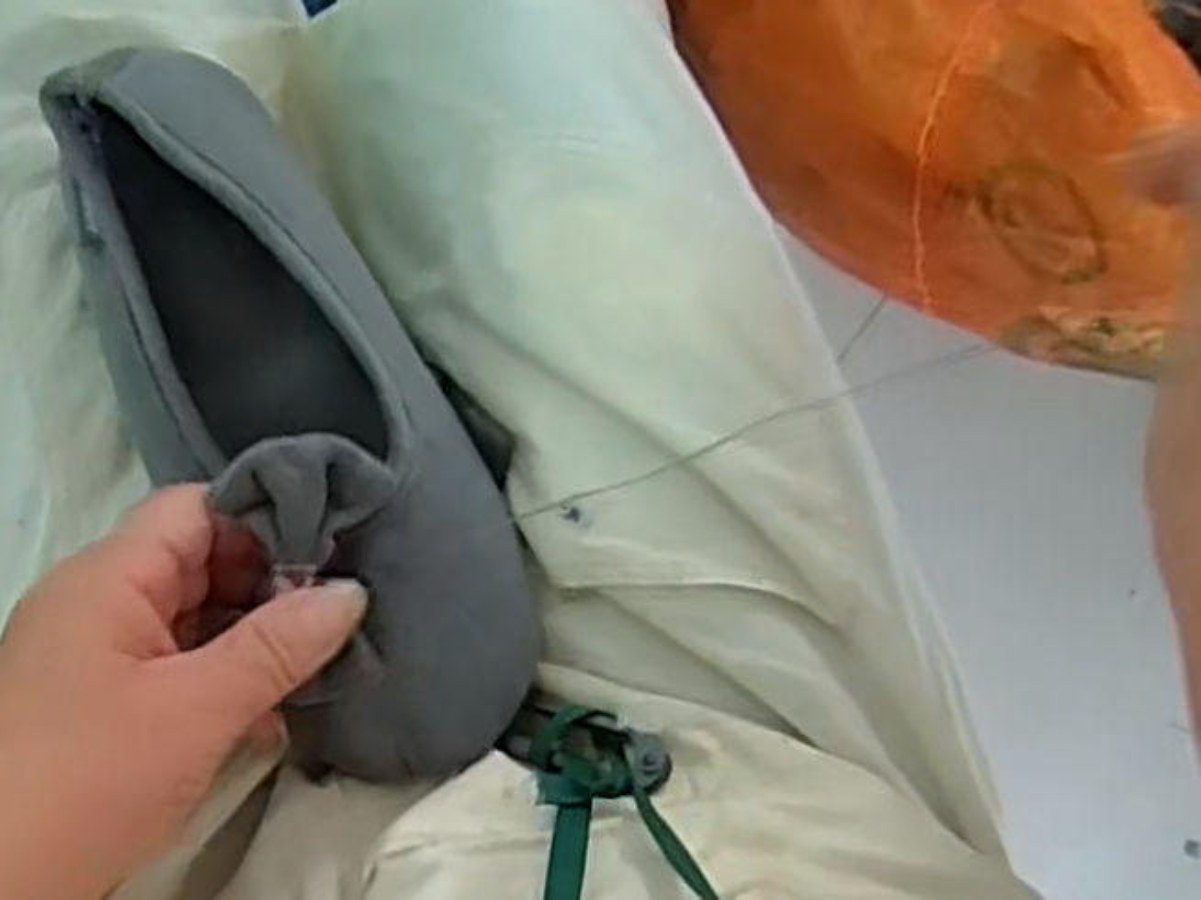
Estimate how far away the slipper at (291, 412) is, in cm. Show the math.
Edge pixels: (99, 56), (464, 768)
Physical size across the line of sight ≈ 23.9 cm
Apparent size = √((464 - 99)² + (768 - 56)²) = 800 px
Focal length ≈ 1240 px
Distance = focal length × physical size / apparent size = 1240 × 23.9 / 800 = 37.0 cm
